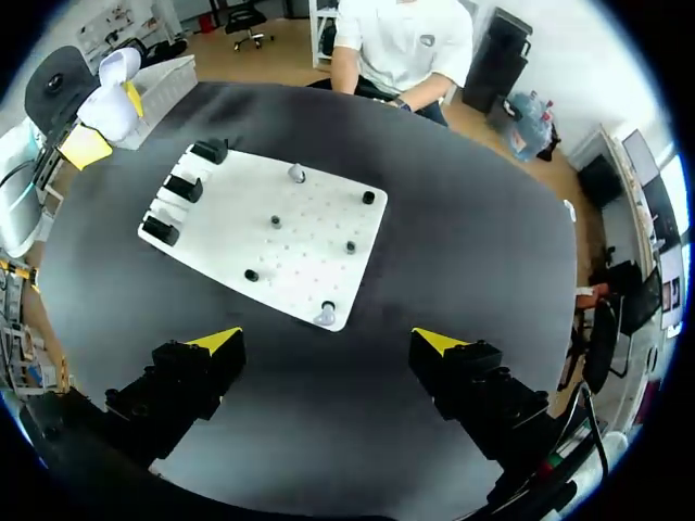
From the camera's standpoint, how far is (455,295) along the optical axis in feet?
0.732

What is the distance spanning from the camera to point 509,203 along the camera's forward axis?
0.860 ft

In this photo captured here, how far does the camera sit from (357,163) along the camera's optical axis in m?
0.269

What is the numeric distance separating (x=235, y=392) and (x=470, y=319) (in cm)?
26.3

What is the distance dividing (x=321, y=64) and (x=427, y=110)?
5.153ft

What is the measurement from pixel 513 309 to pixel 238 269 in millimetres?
326

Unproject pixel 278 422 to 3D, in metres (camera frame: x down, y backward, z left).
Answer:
(0.171, -0.181, 0.057)

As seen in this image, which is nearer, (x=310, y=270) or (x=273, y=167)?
(x=310, y=270)

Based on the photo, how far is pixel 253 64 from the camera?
62.19 inches

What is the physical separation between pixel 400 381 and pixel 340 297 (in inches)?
4.16

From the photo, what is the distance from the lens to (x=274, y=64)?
1.566 metres

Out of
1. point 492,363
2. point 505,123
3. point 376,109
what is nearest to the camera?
point 492,363

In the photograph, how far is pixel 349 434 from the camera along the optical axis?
0.587ft

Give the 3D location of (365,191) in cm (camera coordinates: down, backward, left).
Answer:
(-6.9, -24.9, -3.4)

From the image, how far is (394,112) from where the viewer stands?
1.001ft

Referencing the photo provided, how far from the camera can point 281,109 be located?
303mm

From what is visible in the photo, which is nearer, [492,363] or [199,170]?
[492,363]

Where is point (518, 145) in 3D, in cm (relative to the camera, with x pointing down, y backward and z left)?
(-82.0, -118.9, -140.0)

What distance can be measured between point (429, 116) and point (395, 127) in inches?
19.99

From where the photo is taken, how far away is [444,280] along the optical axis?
0.228 meters

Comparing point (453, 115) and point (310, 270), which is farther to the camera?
point (453, 115)

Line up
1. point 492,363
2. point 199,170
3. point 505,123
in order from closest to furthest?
1. point 492,363
2. point 199,170
3. point 505,123

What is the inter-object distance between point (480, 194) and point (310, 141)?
0.796ft
